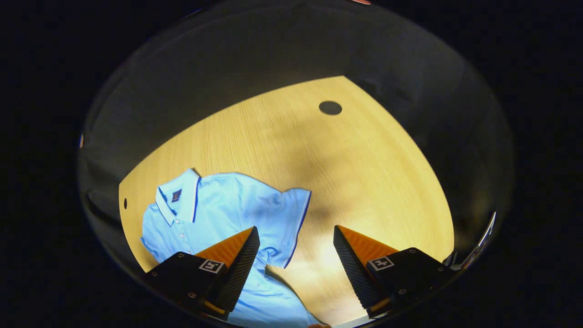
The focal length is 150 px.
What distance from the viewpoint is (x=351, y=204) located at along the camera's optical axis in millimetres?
212

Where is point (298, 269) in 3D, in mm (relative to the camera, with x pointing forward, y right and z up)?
(175, 9, -180)

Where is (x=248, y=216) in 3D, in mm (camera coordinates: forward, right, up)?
(229, -76, -95)

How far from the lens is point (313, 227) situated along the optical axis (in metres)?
0.205

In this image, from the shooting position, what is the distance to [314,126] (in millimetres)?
290

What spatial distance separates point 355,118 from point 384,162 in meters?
0.131

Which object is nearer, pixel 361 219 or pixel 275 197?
pixel 361 219

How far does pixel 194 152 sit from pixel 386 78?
633mm

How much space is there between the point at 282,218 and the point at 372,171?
180mm

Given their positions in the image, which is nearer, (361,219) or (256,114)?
(361,219)

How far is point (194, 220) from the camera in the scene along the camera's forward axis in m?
0.232

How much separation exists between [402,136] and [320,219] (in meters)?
0.268

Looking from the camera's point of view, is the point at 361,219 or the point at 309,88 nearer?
the point at 361,219

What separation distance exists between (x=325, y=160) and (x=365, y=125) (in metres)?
0.137

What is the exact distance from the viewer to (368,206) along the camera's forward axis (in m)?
0.206

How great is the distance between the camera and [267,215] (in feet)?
0.741

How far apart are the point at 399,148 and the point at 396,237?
19.8cm

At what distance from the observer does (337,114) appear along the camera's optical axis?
0.978 ft

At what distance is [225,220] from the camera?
0.754ft

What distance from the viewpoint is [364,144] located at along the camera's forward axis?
0.257 m

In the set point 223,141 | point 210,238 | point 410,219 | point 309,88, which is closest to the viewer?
point 410,219

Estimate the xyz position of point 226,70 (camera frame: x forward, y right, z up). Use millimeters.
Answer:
(232, -149, 247)

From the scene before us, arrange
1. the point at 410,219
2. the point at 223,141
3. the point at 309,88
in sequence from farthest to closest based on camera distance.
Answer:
the point at 309,88 → the point at 223,141 → the point at 410,219
